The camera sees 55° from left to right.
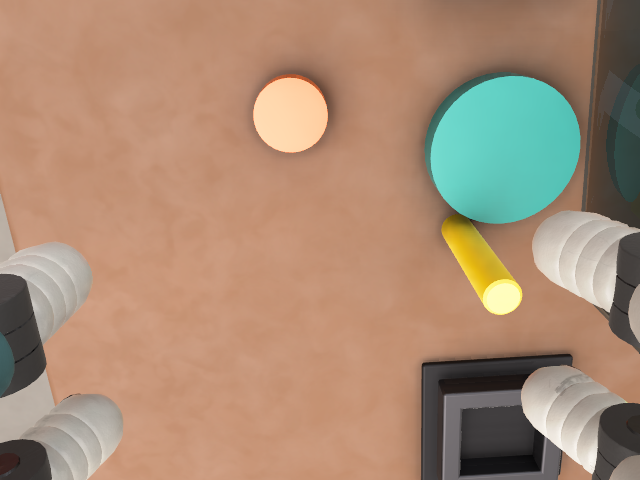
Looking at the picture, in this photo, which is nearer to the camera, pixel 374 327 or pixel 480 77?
pixel 480 77

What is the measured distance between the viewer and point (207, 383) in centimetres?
57.4

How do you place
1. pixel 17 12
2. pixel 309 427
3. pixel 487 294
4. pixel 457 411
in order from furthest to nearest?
pixel 309 427, pixel 457 411, pixel 17 12, pixel 487 294

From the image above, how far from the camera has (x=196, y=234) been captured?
1.706 ft

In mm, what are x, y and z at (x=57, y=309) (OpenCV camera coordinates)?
(-48, 13, 113)

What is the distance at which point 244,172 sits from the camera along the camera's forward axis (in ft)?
1.645

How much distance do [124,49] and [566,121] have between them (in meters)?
0.339

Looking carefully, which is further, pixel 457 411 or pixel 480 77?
pixel 457 411

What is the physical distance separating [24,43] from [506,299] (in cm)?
39.6

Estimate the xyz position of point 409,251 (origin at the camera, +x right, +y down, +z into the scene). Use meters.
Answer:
(0.077, 0.010, 0.531)

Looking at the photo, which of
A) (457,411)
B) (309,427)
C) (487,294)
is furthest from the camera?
(309,427)

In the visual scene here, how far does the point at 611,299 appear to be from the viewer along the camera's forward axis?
10.9 cm

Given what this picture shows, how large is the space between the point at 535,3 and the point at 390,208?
191 mm

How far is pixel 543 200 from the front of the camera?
489 millimetres

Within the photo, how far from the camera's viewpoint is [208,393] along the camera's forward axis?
578 mm

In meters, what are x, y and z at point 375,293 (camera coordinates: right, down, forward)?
(0.049, 0.047, 0.545)

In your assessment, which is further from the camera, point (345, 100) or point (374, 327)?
point (374, 327)

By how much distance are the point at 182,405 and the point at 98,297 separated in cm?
13.2

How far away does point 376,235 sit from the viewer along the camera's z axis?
0.524 metres

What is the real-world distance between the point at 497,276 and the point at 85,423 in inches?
12.58

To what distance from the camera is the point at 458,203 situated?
0.488 meters

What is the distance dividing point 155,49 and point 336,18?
13.9cm

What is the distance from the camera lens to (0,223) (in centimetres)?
140.3
